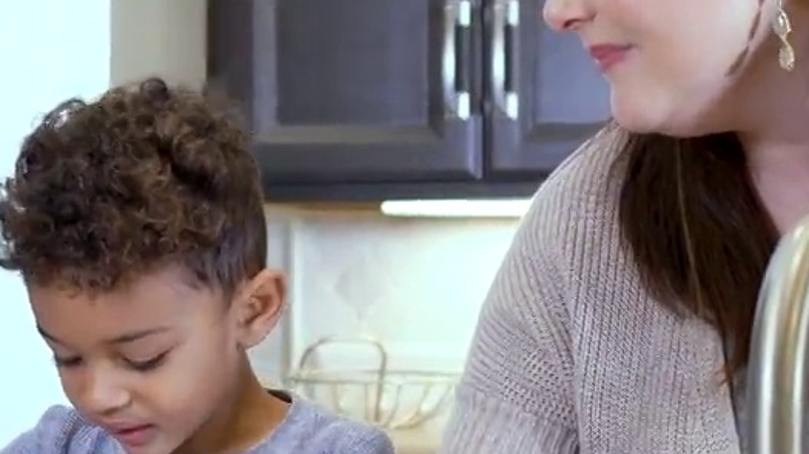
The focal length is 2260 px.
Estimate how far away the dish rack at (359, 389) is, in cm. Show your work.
Edge pixels: (298, 353), (444, 409)
Real span ~ 23.6 cm
Span in pixels = sqrt((444 - 298)**2 + (409 - 353)**2) = 156 px
Depth = focal length * real span / span in pixels = 2260 * 23.6 / 156 = 341.9 cm
